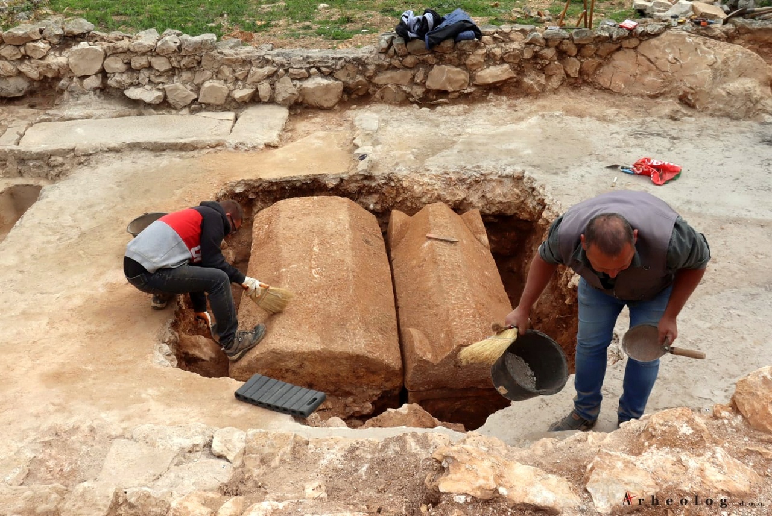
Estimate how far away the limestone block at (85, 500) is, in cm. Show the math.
Edge pixels: (64, 499), (114, 499)
Physical span ≈ 21.3 cm
Apparent span = 114 - 64 = 50 px
Focal length ≈ 630 px
Distance from the camera = focal length * physical span / apparent span = 630 * 21.3 / 50 = 268.4 cm
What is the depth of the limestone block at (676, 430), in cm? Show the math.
Edge pixels: (639, 437), (712, 436)
Physical span ≈ 31.0 cm
Apparent span = sqrt((712 - 639)^2 + (437 - 436)^2) = 73 px
Distance from the camera = focal length * physical span / apparent span = 630 * 31.0 / 73 = 267.5 cm
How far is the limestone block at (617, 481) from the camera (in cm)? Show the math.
Edge pixels: (585, 486), (658, 486)
Physical span ≈ 28.5 cm
Apparent span = 658 - 585 = 73 px
Distance from the camera = focal length * physical span / apparent span = 630 * 28.5 / 73 = 246.0 cm
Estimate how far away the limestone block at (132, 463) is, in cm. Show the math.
Edge pixels: (106, 454), (167, 470)
Physical span ≈ 30.4 cm
Apparent span = sqrt((167 - 106)^2 + (470 - 454)^2) = 63 px
Distance from the camera = focal length * physical span / apparent span = 630 * 30.4 / 63 = 304.0 cm
